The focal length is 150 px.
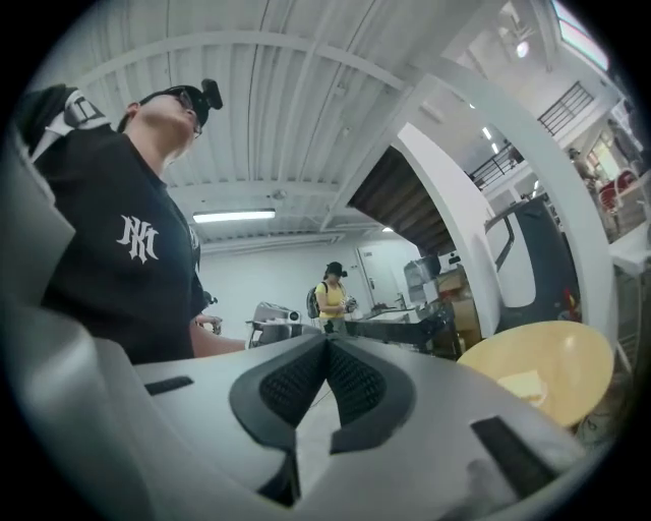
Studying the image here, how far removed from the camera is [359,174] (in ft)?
5.852

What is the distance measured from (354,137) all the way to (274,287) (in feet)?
9.009

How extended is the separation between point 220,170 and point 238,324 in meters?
2.469

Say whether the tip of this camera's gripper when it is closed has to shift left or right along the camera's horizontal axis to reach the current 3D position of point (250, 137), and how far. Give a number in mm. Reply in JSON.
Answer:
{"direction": "left", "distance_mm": 724}

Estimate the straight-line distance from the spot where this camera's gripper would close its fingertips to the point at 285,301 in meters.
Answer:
2.988

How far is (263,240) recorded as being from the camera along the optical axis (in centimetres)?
279.5

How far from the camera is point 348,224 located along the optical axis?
314.8 cm

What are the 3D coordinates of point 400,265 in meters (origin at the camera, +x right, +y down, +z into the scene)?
(1.989, 0.114, 3.950)

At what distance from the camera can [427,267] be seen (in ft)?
7.010

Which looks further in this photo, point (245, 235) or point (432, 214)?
point (245, 235)

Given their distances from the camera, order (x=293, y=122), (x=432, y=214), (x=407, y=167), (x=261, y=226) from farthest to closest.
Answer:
(x=261, y=226) > (x=432, y=214) > (x=407, y=167) > (x=293, y=122)

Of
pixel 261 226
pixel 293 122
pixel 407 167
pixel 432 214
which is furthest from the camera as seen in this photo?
pixel 261 226

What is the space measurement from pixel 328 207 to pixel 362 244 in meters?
1.628

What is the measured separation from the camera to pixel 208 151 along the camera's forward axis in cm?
109.9

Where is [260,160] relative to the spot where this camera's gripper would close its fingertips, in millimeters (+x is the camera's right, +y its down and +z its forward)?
(-720, -1162, 1338)

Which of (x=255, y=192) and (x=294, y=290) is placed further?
(x=294, y=290)

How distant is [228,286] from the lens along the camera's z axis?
2.618 meters

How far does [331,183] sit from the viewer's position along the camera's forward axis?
213.6cm

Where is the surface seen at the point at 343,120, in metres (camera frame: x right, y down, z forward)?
(0.161, -1.383, 1.203)

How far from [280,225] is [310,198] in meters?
0.882

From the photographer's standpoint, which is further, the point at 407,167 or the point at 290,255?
the point at 290,255

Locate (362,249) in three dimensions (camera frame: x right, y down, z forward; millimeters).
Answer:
(887, -275, 3764)

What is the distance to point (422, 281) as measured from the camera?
2.166m

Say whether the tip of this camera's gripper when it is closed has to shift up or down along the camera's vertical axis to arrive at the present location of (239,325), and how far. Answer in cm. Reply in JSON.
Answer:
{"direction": "down", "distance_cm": 112.1}

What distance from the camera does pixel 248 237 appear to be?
2811mm

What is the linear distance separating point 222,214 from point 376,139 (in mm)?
1922

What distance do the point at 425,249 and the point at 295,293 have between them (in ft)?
9.119
